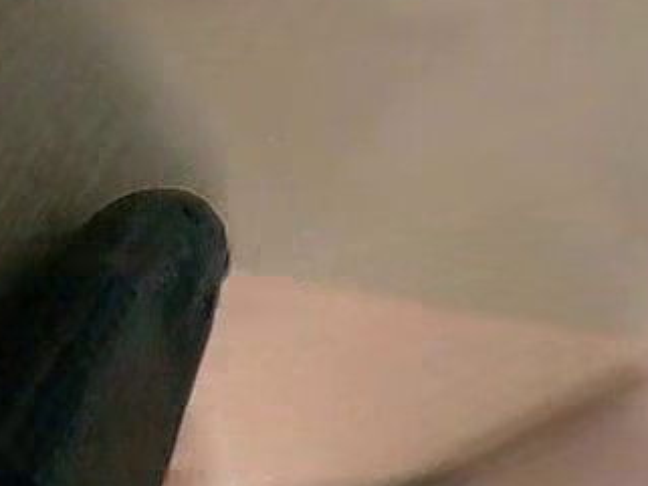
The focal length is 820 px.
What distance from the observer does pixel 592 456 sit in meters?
0.867

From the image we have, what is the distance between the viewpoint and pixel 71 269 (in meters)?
0.076

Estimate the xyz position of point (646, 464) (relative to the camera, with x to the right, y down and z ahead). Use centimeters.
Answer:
(34.4, 23.7, 85.7)

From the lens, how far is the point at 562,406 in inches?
33.84

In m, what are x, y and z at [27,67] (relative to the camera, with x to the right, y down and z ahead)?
(-0.034, -0.021, 0.098)

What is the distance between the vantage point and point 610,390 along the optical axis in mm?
850

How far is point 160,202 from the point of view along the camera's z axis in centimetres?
8.8

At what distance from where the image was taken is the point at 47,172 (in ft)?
0.328

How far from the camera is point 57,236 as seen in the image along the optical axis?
92 millimetres

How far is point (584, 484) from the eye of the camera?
0.866m

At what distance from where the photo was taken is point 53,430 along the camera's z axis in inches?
2.60

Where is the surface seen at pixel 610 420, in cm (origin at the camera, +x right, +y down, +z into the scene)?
(30.8, 19.1, 86.6)
